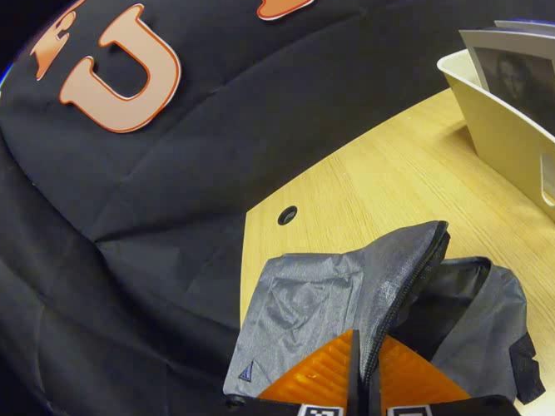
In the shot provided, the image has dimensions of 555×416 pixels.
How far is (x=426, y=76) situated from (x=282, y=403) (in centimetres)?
72.0

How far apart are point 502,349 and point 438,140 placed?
439 mm

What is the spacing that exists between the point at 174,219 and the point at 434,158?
2.330ft

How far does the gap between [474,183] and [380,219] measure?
164mm

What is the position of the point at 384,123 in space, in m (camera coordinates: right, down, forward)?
(0.255, -0.247, 0.599)

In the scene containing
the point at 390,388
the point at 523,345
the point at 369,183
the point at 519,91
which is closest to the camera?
the point at 390,388

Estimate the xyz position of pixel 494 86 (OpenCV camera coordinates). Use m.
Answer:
(0.250, -0.187, 0.217)

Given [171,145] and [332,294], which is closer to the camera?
[332,294]

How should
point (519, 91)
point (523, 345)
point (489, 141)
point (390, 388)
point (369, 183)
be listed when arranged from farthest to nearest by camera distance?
1. point (369, 183)
2. point (489, 141)
3. point (519, 91)
4. point (523, 345)
5. point (390, 388)

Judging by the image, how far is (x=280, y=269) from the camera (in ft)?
1.387

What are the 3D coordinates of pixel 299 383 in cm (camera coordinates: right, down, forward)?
(0.2, 7.4, 8.0)

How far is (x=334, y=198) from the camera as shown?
522mm

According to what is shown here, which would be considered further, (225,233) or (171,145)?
(225,233)

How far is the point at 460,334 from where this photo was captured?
16.5 cm

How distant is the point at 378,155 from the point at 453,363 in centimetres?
47.2

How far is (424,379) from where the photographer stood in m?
0.068

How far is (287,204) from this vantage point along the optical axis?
634 millimetres

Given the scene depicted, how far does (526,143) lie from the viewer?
0.173 m

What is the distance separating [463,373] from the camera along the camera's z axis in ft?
0.455

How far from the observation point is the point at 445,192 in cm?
34.1

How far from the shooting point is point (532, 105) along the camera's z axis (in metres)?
0.162

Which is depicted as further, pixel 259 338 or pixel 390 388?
pixel 259 338

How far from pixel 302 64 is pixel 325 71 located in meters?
0.055
